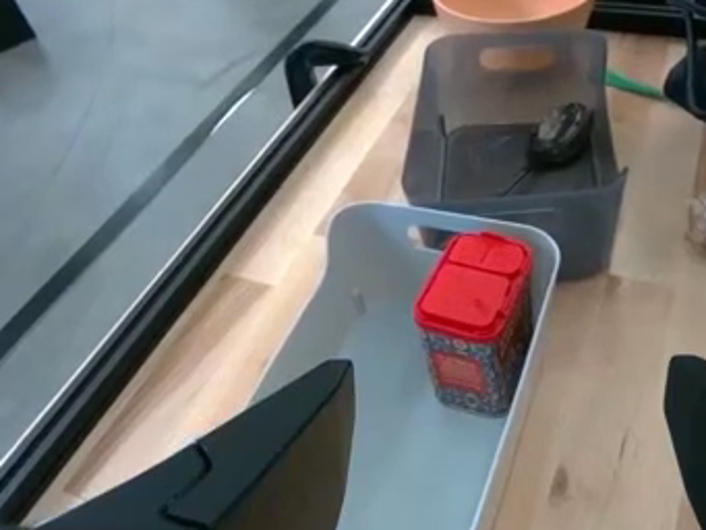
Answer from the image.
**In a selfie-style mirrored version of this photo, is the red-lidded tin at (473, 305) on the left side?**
Yes

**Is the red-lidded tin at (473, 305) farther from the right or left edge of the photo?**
Left

